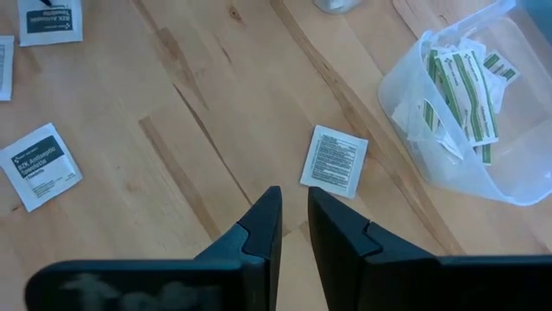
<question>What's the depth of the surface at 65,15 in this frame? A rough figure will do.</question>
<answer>25 centimetres</answer>
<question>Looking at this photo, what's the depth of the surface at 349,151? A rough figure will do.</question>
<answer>26 centimetres</answer>
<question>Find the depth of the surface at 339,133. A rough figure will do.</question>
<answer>26 centimetres</answer>
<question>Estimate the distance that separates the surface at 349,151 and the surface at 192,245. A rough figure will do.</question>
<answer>16 centimetres</answer>
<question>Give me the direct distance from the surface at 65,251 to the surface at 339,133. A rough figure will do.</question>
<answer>25 centimetres</answer>
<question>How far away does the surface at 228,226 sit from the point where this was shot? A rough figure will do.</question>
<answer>24 centimetres</answer>
